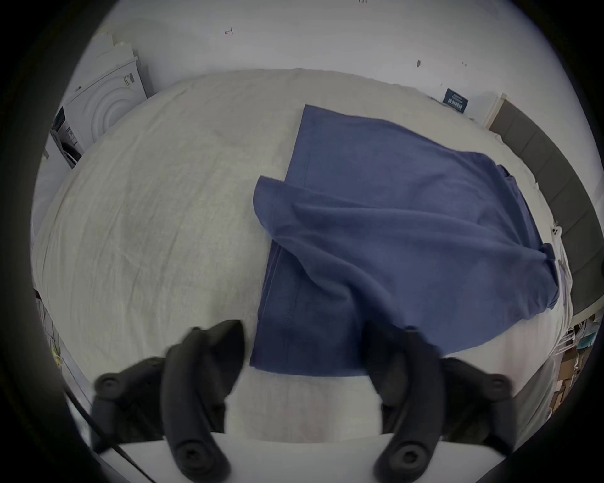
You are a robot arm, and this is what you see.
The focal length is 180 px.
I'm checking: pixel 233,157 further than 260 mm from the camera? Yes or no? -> No
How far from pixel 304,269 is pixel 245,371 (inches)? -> Approximately 3.7 in.
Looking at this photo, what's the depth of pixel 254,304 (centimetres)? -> Somewhere near 11.7 cm.
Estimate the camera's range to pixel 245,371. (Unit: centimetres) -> 9.6 cm or so.
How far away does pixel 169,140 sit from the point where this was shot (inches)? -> 8.4 in from the camera.
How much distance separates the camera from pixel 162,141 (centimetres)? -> Maybe 21.4 cm.
